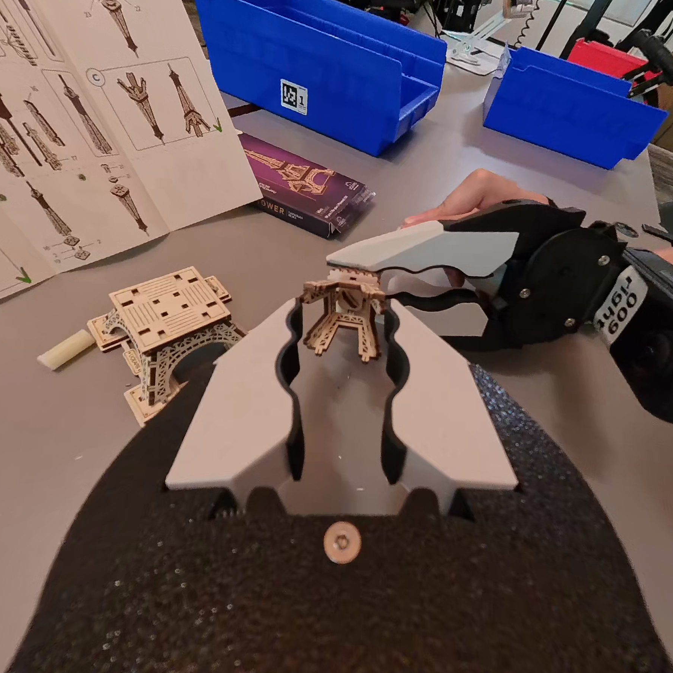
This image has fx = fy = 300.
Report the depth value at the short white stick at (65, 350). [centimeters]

Estimated at 17.6 cm.

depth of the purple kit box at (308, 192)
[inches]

11.7 in from the camera.

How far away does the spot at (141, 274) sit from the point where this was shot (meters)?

About 0.227 m.

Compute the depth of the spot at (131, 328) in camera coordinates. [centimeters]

Roughly 15.9 cm.

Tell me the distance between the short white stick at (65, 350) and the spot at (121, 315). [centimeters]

Looks like 4.6 cm.

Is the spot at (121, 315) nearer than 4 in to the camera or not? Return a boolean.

false

